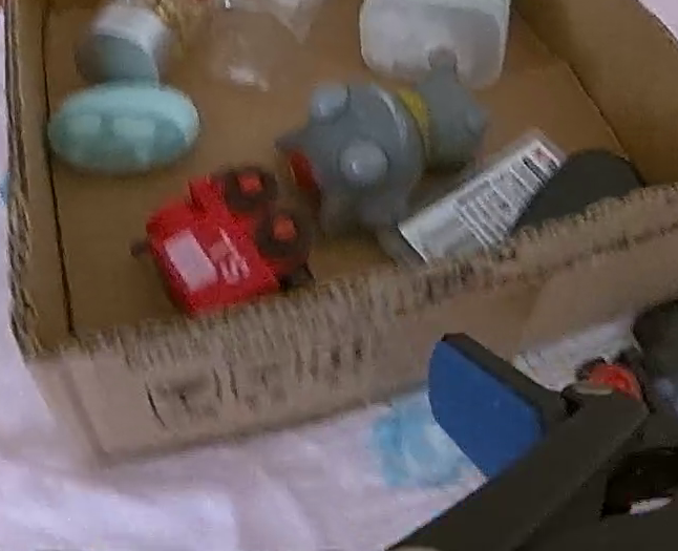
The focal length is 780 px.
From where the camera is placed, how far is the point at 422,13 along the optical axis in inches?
12.39

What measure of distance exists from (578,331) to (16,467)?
0.202 meters

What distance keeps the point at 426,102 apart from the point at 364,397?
0.108m

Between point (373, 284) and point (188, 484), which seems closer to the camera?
point (373, 284)

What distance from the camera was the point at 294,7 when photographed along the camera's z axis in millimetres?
316

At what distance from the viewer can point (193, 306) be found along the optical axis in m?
0.240

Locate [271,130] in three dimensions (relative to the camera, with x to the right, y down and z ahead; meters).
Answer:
(-0.028, -0.060, 0.322)

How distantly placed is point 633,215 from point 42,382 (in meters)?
0.174

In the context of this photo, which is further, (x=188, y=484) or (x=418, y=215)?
(x=418, y=215)

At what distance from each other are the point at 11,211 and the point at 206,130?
12.4 cm

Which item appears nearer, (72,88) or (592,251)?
(592,251)

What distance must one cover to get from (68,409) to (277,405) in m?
0.066

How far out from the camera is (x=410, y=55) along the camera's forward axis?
33.1 cm

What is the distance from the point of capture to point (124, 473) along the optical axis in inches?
9.57

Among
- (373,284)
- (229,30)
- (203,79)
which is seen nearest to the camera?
(373,284)

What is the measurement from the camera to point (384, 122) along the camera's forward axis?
269 millimetres

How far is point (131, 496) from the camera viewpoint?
0.784 feet

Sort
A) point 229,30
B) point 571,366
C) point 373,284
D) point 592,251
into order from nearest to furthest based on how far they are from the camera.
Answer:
point 373,284
point 592,251
point 571,366
point 229,30

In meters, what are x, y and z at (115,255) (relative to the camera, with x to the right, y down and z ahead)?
(-0.080, -0.007, 0.276)

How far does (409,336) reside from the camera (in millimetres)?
233

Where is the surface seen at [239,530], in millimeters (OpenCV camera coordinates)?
(-29, 81, 238)

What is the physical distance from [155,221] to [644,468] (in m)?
0.198

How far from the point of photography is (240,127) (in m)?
0.321
